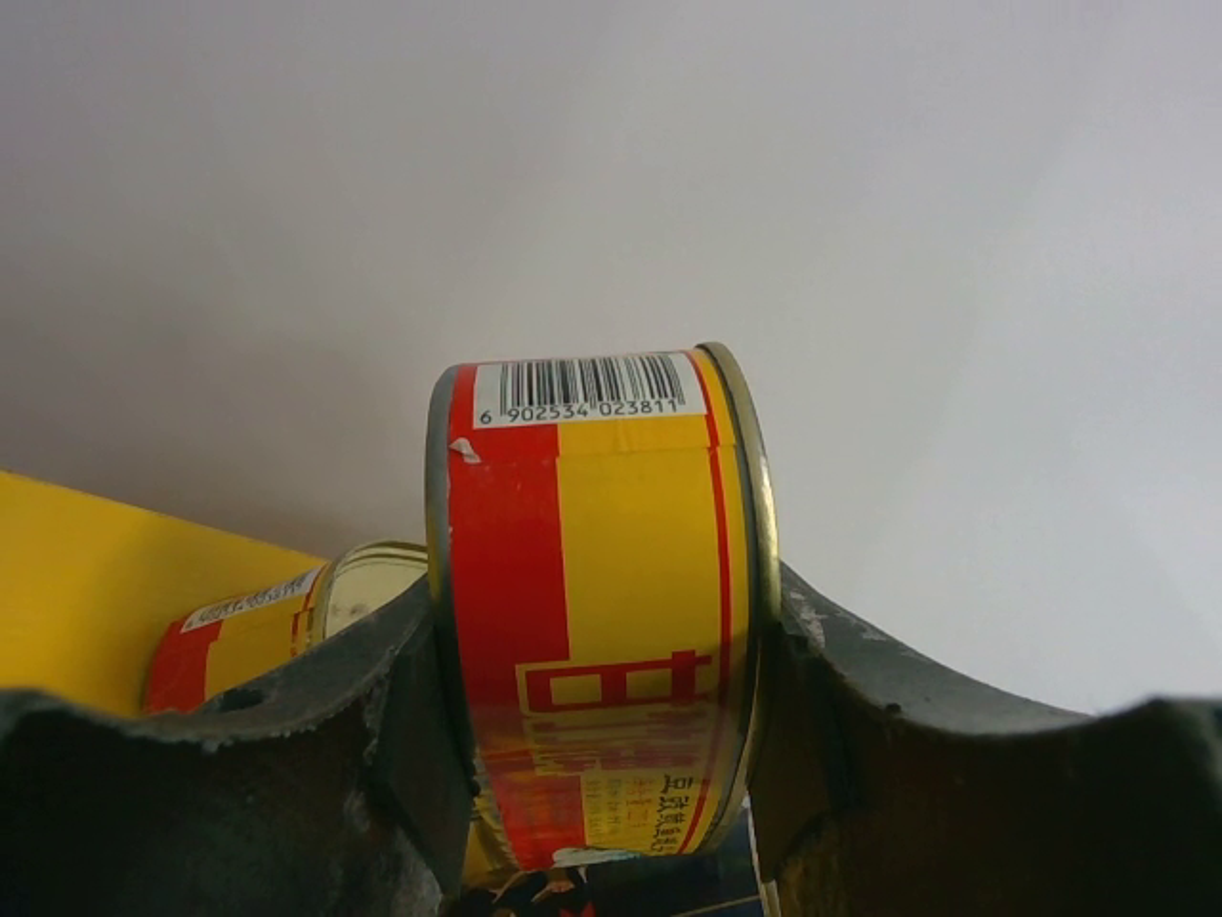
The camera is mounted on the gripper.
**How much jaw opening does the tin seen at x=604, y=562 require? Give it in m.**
0.046 metres

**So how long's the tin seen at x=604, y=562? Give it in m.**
0.086 metres

